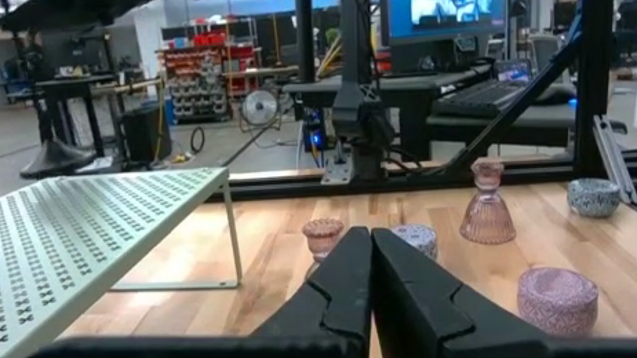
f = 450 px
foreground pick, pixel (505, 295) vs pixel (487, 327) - pixel (487, 327)
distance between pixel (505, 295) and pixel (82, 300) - 15.3 inches
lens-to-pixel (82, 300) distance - 10.0 inches
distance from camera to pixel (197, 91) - 179.7 inches
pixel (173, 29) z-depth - 173.5 inches
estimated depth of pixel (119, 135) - 141.7 inches
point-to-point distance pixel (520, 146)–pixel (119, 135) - 132.5 inches
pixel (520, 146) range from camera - 36.2 inches
